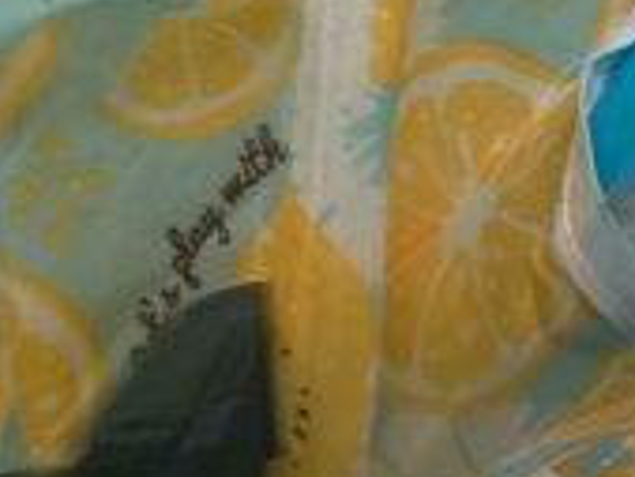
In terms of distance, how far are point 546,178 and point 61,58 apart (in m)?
0.058

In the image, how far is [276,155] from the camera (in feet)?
0.343

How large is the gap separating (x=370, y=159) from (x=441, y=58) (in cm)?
1.7

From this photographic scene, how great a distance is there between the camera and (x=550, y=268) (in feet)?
0.288

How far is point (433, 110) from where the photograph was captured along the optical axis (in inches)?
3.73

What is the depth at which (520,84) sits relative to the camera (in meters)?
0.094

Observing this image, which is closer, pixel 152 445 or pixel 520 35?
pixel 152 445

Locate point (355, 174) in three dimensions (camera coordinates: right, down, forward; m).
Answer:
(0.004, -0.007, 0.088)

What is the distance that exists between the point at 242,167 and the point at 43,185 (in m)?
0.025

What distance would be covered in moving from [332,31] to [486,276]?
0.031 m

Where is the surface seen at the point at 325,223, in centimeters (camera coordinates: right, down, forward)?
(0.1, -0.2, 8.9)

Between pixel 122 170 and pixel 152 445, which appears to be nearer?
pixel 152 445

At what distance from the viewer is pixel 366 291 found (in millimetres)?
89

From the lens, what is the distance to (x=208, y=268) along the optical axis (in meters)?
0.110

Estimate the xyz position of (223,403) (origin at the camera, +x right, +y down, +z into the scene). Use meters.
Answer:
(-0.008, 0.015, 0.077)

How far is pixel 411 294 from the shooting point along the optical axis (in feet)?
0.307

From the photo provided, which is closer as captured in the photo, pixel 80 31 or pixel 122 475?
pixel 122 475

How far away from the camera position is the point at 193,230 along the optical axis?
0.109 m

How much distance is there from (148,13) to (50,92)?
1.5 cm

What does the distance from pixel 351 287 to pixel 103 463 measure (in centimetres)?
3.3

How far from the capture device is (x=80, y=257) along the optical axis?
0.110 metres
